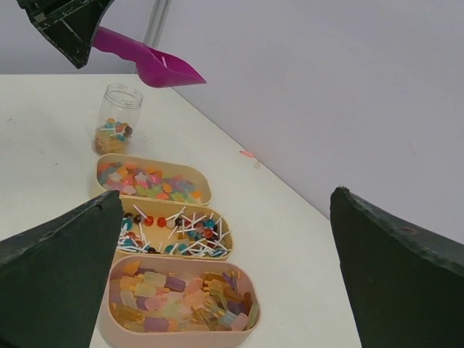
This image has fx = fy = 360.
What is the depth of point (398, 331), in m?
0.092
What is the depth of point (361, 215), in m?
0.115
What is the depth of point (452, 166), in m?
0.588
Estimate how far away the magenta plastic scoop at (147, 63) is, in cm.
45.8
